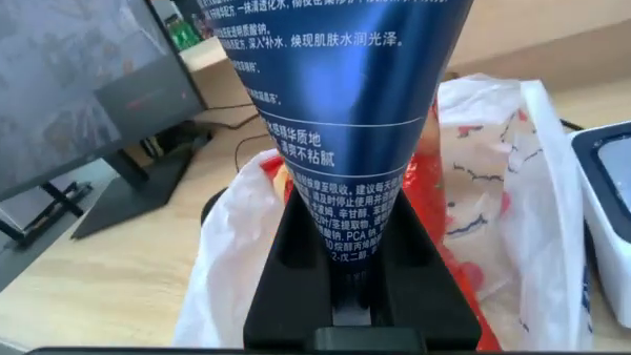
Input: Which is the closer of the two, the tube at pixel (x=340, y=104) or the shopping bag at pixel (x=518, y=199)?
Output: The tube.
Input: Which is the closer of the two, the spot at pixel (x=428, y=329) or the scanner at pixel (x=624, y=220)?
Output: The spot at pixel (x=428, y=329).
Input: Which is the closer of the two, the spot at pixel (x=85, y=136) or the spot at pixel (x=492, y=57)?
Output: The spot at pixel (x=492, y=57).
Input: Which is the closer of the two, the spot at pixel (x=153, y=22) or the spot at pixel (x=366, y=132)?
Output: The spot at pixel (x=366, y=132).
